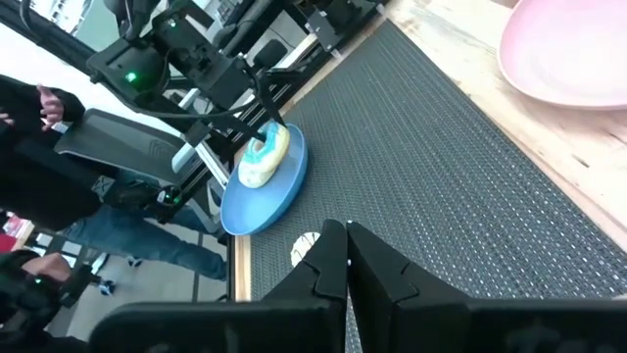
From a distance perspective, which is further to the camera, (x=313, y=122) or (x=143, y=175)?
(x=143, y=175)

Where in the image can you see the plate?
[274, 196]

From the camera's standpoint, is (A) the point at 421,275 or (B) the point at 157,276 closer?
(A) the point at 421,275

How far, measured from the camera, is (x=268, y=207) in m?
0.492

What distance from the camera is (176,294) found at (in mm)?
2324

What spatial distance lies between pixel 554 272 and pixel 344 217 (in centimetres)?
21.0

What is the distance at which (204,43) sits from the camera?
40.0 centimetres

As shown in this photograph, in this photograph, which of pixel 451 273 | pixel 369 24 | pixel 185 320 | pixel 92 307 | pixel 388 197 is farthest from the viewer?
pixel 92 307

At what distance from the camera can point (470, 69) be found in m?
0.355

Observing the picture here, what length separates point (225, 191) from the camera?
0.562m

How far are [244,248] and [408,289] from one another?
1.518ft

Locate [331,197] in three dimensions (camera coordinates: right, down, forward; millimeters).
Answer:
(22, 23, 414)

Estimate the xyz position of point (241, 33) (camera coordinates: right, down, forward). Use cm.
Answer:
(-21.3, -42.8, 92.7)

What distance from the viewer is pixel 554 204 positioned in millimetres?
237

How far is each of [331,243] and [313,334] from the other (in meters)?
0.051

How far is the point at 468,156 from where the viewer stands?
0.305 metres

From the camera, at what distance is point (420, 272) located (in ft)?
0.228

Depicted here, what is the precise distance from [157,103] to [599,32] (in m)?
0.459
